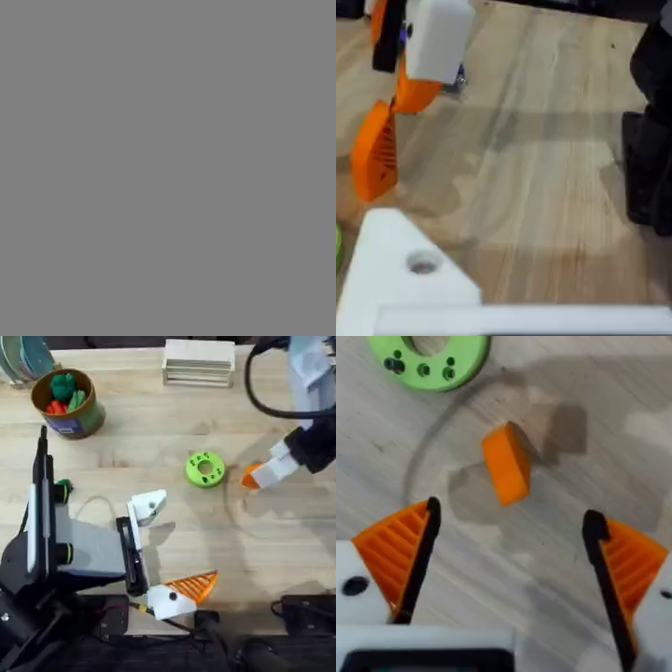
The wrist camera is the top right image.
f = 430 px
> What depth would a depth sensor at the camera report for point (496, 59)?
67.4 cm.
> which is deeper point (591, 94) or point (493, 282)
Point (591, 94) lies farther out.
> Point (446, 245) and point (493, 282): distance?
Estimated: 5.3 cm.
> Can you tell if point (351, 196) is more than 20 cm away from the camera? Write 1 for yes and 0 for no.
1
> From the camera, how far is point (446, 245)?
That's 36.8 cm.
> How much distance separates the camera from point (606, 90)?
Roughly 63.1 cm from the viewpoint.
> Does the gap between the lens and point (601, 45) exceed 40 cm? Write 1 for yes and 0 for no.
1
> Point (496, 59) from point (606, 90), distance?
The distance is about 17.7 cm.
